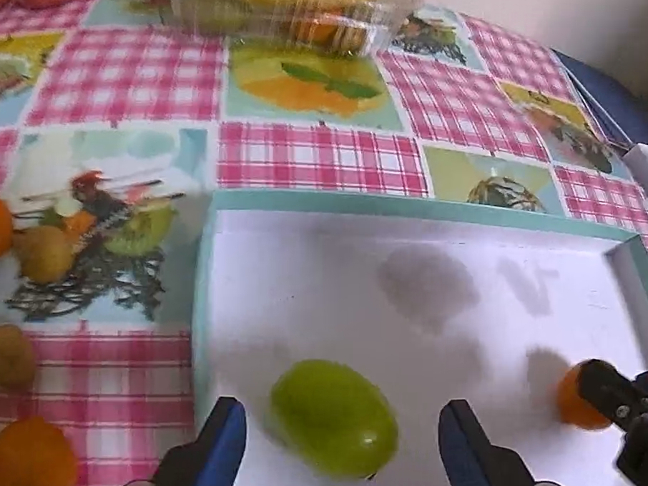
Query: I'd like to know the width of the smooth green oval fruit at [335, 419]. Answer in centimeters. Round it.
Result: 5 centimeters, roughly.
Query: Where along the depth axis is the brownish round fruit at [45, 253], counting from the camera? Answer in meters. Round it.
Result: Around 0.16 meters.
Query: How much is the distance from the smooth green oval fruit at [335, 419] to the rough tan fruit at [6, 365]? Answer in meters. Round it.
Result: About 0.13 meters.
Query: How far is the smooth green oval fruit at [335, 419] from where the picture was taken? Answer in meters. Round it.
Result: About 0.15 meters from the camera.
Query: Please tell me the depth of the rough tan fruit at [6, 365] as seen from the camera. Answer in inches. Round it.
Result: About 5 inches.
